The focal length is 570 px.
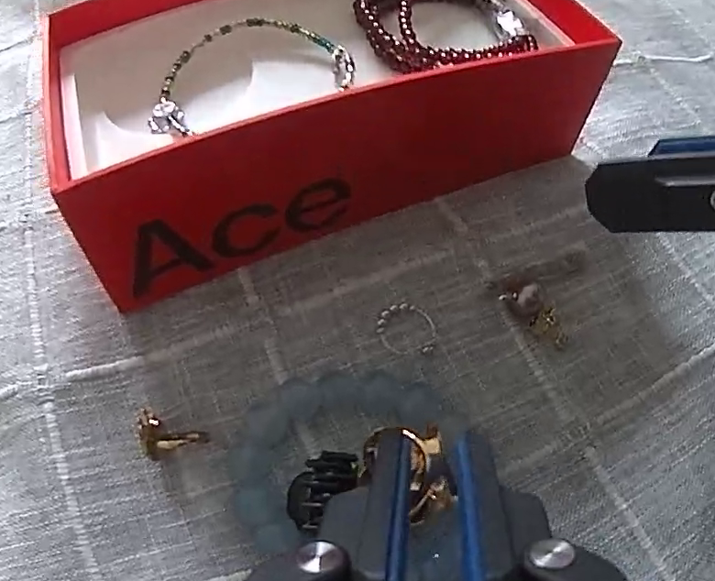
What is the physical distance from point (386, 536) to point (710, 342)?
5.66 inches

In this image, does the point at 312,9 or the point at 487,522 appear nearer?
the point at 487,522

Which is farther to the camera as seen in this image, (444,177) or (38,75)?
(38,75)

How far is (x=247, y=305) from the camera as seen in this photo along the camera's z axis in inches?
6.68

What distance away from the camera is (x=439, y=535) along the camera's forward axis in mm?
137

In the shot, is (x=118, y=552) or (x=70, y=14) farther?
(x=70, y=14)

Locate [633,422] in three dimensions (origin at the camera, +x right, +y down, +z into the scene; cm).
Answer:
(8.3, 4.0, 15.3)

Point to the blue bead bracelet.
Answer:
(263,462)

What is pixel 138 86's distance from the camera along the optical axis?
163 millimetres

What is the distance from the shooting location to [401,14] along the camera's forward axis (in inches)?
6.92

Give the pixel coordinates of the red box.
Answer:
(309, 170)

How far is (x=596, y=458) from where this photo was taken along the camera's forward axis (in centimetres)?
14.8

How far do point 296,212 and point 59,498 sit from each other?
0.11m

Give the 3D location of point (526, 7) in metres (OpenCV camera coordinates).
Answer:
(0.062, -0.110, 0.192)

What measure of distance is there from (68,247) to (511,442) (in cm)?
15.9

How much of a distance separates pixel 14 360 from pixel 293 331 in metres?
0.09

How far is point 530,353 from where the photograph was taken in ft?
0.54

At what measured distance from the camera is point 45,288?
17.1cm

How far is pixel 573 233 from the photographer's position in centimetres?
18.8
